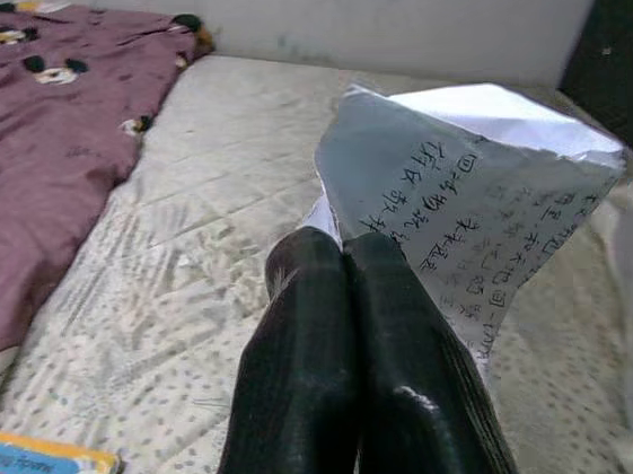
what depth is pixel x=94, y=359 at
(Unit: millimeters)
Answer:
Somewhere near 482 millimeters.
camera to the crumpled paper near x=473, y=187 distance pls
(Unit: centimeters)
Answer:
Maybe 11.2 centimeters.
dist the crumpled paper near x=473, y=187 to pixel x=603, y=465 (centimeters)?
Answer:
Somewhere around 48.5 centimeters.
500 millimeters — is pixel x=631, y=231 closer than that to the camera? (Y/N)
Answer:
N
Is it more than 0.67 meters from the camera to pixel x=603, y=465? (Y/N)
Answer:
N
